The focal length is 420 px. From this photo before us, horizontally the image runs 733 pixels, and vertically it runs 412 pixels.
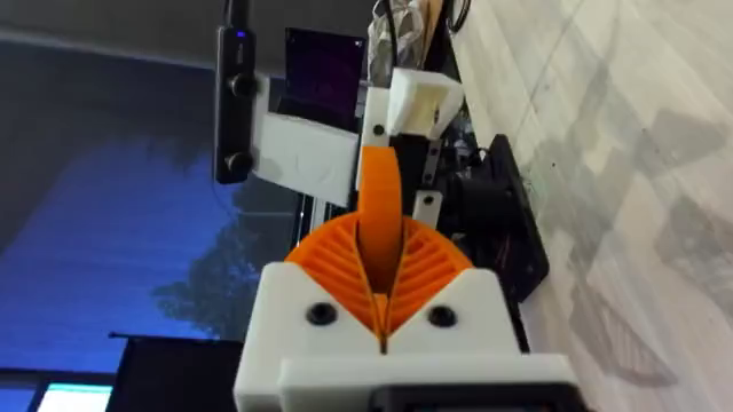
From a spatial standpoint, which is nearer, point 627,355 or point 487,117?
point 627,355

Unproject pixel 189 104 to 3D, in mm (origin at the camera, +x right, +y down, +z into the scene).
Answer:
(-1129, -591, 2601)

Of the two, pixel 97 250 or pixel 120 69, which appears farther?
pixel 120 69

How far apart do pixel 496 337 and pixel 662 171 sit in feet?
0.746

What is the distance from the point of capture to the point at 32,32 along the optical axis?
8.348 ft

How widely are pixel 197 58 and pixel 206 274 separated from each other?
1.466 metres

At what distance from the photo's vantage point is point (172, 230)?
7.092 ft

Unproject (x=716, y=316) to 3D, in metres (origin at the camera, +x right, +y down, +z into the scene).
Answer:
(0.191, 0.065, 0.232)

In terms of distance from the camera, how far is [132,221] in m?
2.134

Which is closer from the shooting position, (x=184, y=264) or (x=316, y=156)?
(x=316, y=156)

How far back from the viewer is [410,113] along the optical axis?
0.828 ft

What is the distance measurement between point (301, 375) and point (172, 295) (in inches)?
84.96

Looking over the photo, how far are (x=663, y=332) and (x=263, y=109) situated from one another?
1.073 feet

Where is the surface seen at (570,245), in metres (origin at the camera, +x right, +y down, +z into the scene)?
(0.175, 0.040, 0.368)

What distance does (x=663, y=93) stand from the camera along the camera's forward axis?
287 millimetres

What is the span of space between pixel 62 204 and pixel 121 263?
455 millimetres

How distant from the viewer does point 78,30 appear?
2556 mm

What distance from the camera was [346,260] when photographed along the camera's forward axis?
0.168 m

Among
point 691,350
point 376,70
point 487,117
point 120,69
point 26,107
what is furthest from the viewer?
point 120,69

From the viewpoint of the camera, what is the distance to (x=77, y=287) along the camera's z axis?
191.5 centimetres

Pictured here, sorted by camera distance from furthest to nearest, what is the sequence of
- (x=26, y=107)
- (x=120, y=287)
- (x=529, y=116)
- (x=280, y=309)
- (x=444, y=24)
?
1. (x=26, y=107)
2. (x=120, y=287)
3. (x=444, y=24)
4. (x=529, y=116)
5. (x=280, y=309)

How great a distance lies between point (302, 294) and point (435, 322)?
46 mm

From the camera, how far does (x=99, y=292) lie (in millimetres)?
1927
